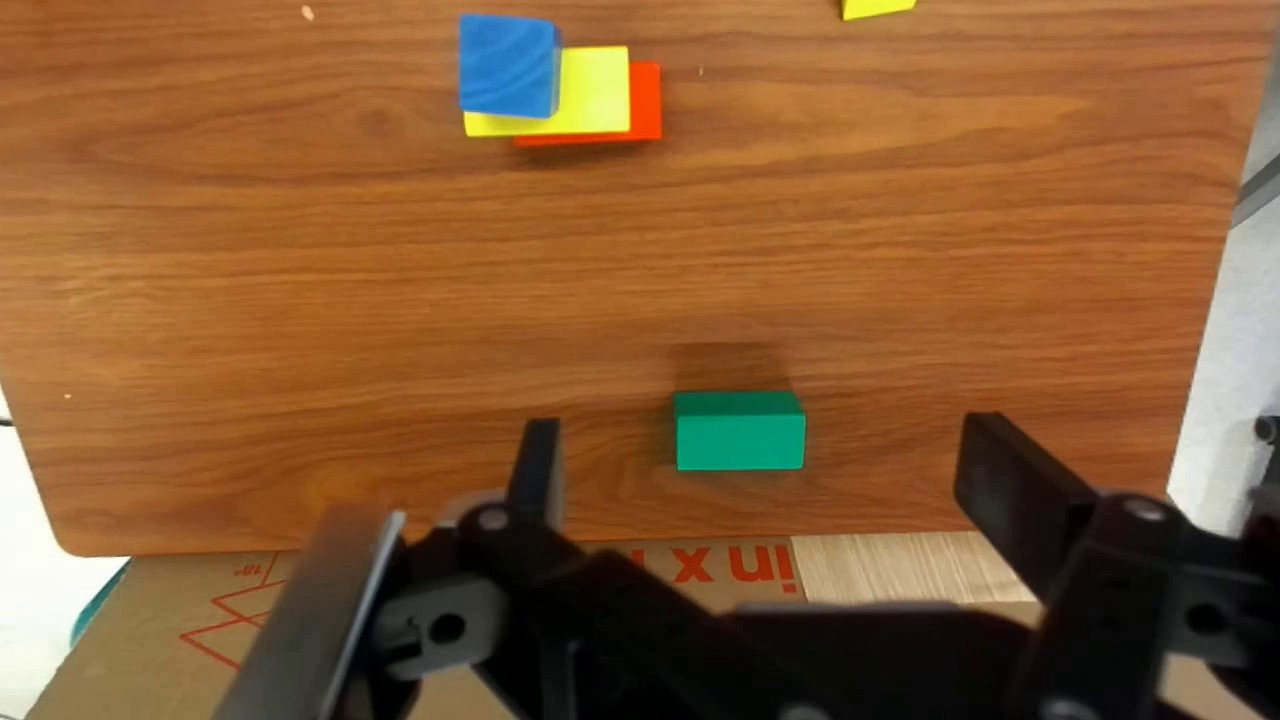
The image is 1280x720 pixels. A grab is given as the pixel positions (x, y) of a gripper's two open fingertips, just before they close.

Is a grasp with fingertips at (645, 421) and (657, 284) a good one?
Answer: No

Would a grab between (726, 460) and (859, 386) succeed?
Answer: No

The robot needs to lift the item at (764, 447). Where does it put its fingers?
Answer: [[728, 485], [732, 358]]

